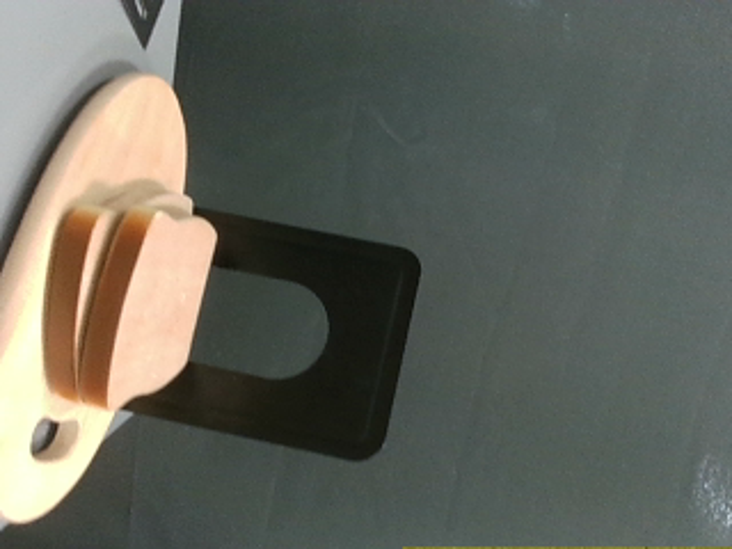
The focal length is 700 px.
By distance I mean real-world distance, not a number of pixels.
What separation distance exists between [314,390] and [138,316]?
0.364ft

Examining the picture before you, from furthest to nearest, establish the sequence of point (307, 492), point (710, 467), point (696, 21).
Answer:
1. point (307, 492)
2. point (710, 467)
3. point (696, 21)

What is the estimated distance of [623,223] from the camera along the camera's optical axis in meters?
0.507

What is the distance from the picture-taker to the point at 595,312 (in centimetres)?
52.1

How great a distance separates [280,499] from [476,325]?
219mm

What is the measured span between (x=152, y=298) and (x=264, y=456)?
1.032 ft

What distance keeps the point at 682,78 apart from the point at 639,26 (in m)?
0.047

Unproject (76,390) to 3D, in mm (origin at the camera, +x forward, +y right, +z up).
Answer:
(284, -121, -48)

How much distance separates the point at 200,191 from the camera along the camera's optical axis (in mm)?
557

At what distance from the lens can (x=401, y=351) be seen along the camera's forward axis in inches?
14.59

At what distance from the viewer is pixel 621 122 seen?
1.633 feet

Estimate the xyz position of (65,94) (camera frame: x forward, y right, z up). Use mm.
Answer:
(289, -128, 72)

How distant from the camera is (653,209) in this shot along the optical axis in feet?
1.651

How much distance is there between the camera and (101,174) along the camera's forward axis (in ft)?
0.969

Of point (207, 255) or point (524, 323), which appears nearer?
point (207, 255)

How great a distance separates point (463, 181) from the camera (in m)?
0.520

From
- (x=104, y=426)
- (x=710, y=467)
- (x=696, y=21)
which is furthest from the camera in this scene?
(x=710, y=467)

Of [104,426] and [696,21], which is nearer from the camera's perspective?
[104,426]

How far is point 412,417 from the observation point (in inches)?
21.82

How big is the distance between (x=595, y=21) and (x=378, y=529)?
1.373 feet

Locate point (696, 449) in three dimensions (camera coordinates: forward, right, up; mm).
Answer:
(520, 236, -131)

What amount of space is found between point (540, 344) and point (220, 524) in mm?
310

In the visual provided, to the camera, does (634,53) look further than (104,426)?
Yes
